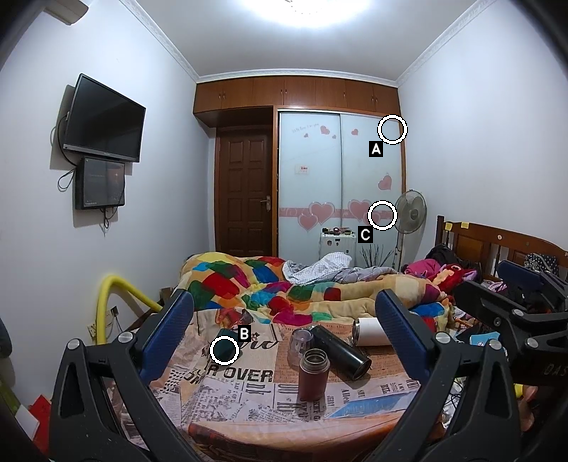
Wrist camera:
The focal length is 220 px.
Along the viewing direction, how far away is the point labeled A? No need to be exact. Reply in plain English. It's roughly 225 centimeters from the lens.
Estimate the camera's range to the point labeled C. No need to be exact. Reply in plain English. Depth: 239 centimeters.
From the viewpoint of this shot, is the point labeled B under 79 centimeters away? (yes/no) yes
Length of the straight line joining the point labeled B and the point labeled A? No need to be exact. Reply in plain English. Just about 277 centimeters.
